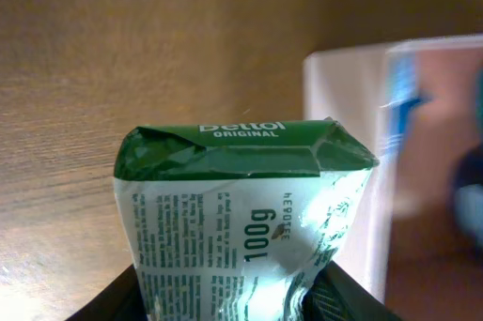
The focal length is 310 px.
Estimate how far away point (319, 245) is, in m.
0.066
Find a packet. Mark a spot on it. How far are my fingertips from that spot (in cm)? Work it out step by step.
Where the fingertips would meet: at (232, 260), depth ≈ 9.5 cm
Packet: at (240, 192), depth ≈ 5.8 cm
Forward = object depth − fingertip depth = 5.8 − 9.5 = -3.7 cm
Right of the fingertips ≈ 0.2 cm
Down from the fingertips ≈ -2.6 cm
Total distance = √(forward² + right² + down²) = √((-3.7)² + 0.2² + (-2.6)²) = 4.5 cm
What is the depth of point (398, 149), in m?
0.253
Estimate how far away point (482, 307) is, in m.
0.233
